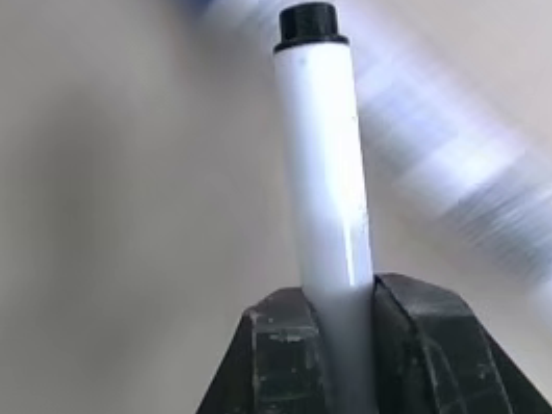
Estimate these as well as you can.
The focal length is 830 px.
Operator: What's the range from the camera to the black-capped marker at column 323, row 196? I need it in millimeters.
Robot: The black-capped marker at column 323, row 196 is at a depth of 97 millimetres.
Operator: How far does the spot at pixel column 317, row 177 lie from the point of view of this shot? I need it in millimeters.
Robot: The distance between the camera and the spot at pixel column 317, row 177 comes out to 98 millimetres.
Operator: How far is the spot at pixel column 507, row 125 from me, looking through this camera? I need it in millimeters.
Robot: The distance between the camera and the spot at pixel column 507, row 125 comes out to 146 millimetres.
